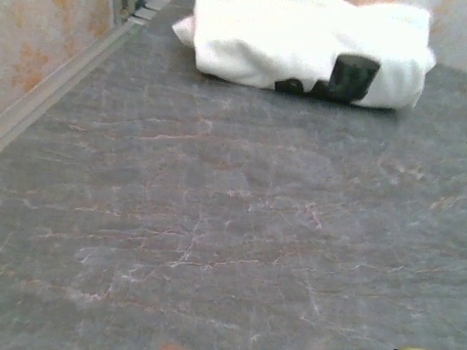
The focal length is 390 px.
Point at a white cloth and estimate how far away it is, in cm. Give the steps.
Pixel: (256, 40)
Edge pixels: (176, 22), (435, 63)
Span in pixels = sqrt((435 - 176)^2 + (63 - 22)^2) = 262 px
True span ≈ 23.2 cm
Depth = focal length * true span / span in pixels = 390 * 23.2 / 262 = 34.5 cm
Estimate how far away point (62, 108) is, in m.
0.314
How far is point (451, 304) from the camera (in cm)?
23.4
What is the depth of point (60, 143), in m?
0.288
